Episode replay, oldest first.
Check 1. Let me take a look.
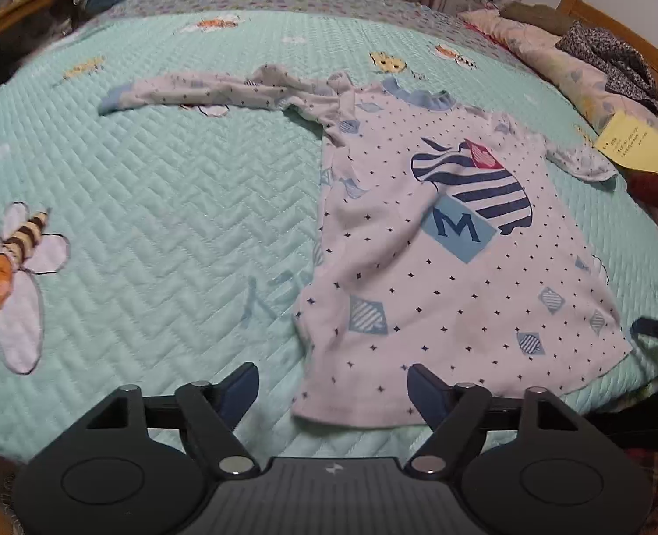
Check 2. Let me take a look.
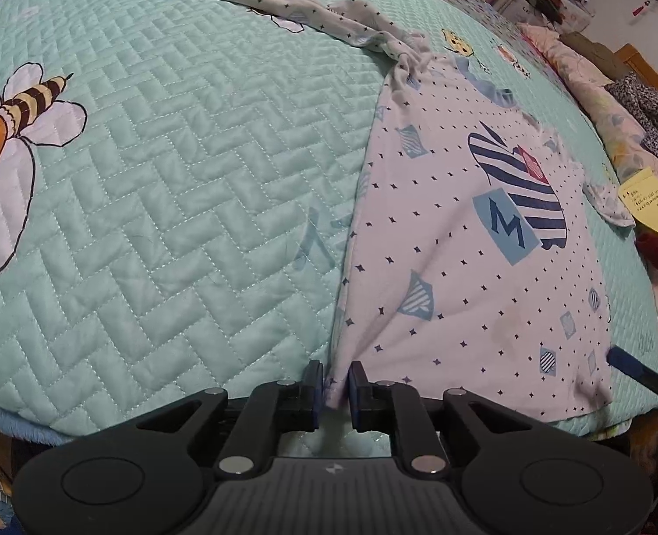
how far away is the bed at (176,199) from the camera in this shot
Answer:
157mm
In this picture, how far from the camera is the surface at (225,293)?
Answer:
151mm
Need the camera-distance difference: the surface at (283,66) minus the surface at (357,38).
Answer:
-55mm
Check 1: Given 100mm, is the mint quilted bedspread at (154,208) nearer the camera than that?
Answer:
no
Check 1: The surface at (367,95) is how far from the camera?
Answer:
404mm
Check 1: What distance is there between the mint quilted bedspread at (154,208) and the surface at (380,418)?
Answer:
234mm
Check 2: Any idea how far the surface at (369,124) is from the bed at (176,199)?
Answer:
160mm
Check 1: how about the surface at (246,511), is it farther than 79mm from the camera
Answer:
no
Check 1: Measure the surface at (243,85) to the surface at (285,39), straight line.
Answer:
294mm
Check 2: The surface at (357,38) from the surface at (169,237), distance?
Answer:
290mm
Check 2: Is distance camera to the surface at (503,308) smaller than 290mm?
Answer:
yes
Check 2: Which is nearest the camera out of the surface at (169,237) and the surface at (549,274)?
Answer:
the surface at (169,237)
